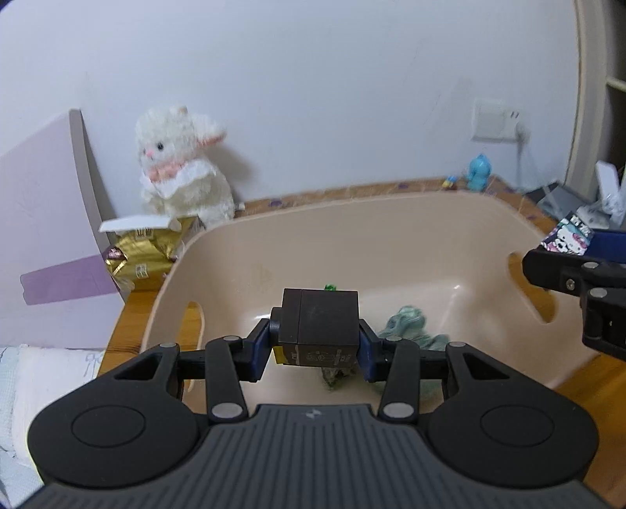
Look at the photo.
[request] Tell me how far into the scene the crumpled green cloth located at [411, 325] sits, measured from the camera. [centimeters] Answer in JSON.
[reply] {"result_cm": 23.2}
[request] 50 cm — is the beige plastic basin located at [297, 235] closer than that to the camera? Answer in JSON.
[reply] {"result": true}
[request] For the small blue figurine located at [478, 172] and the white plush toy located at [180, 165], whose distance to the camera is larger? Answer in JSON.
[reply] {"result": "small blue figurine"}
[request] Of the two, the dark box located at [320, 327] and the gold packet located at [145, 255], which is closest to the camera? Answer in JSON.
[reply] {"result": "dark box"}
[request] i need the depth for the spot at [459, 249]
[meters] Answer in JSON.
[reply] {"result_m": 0.288}
